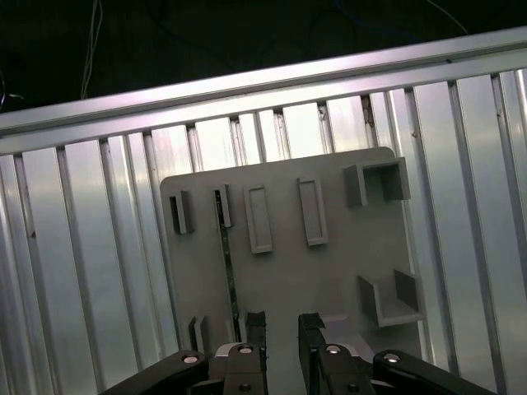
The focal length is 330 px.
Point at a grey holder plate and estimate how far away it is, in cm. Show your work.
Location: (315, 225)
Endpoints: (176, 292), (407, 261)
Size in pixels = √((407 − 176)² + (292 − 261)²) = 233 px
Physical size ≈ 20.4 cm
Distance from the camera = focal length × physical size / size in pixels = 330 × 20.4 / 233 = 28.9 cm
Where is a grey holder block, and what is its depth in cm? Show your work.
Location: (389, 308)
Endpoints: (361, 302), (420, 293)
Size in pixels = √((420 − 361)² + (302 − 293)²) = 60 px
Physical size ≈ 4.9 cm
Distance from the camera = focal length × physical size / size in pixels = 330 × 4.9 / 60 = 27.0 cm
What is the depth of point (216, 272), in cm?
28.3
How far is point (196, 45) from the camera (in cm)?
108.7
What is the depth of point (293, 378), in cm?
28.6
